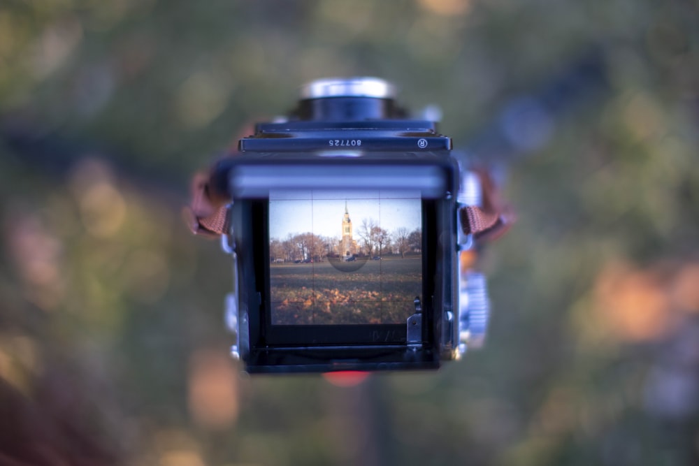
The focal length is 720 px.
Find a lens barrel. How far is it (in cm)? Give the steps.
Pixel: (347, 100)
Edges: (298, 103), (393, 100)
Size in the image = √((393 − 298)² + (103 − 100)²) = 95 px
True size ≈ 3.6 cm
Depth = focal length × true size / size in the image = 720 × 3.6 / 95 = 27.3 cm
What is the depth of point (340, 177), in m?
0.21
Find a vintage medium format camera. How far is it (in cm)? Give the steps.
Pixel: (351, 237)
Edges: (321, 79), (374, 369)
Size in the image = √((374 − 321)² + (369 − 79)²) = 295 px
True size ≈ 10.0 cm
Depth = focal length × true size / size in the image = 720 × 10.0 / 295 = 24.4 cm
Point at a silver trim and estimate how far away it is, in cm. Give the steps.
Pixel: (348, 88)
Edges: (301, 89), (394, 87)
Size in the image = √((394 − 301)² + (89 − 87)²) = 93 px
True size ≈ 3.6 cm
Depth = focal length × true size / size in the image = 720 × 3.6 / 93 = 27.9 cm
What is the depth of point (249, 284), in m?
0.24
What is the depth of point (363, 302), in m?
0.25
